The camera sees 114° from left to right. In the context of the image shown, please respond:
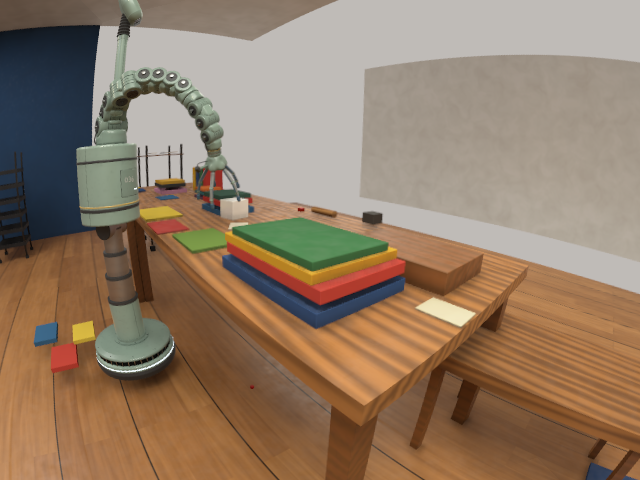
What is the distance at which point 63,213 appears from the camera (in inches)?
158.77

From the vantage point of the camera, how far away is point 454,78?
5.90 m

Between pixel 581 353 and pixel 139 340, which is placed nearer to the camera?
pixel 581 353

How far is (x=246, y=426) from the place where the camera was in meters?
1.27

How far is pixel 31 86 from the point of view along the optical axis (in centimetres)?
313.5

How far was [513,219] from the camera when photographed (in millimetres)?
5545

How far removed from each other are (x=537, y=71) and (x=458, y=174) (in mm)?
2794

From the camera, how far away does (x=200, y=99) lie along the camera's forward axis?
1.12 metres

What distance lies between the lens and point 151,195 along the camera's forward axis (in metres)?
2.55

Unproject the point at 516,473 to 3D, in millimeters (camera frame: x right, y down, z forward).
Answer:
(829, 985, 924)

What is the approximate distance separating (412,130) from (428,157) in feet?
2.53

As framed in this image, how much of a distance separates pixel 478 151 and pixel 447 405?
5.81m

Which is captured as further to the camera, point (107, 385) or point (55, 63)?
point (55, 63)

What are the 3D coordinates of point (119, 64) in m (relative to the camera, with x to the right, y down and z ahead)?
(-0.950, -0.832, 1.160)

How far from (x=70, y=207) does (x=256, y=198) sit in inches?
155.32

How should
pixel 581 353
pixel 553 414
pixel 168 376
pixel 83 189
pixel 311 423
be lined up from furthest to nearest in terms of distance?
pixel 168 376 → pixel 311 423 → pixel 83 189 → pixel 581 353 → pixel 553 414

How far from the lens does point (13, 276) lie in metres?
2.44

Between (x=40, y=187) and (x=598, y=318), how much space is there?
23.884 ft

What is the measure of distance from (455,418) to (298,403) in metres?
0.78

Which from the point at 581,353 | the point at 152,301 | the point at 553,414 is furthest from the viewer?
the point at 152,301

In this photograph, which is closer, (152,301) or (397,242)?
(397,242)

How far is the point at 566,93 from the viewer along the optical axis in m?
4.21

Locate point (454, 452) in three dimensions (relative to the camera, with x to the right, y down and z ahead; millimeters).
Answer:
(586, 926, 1104)
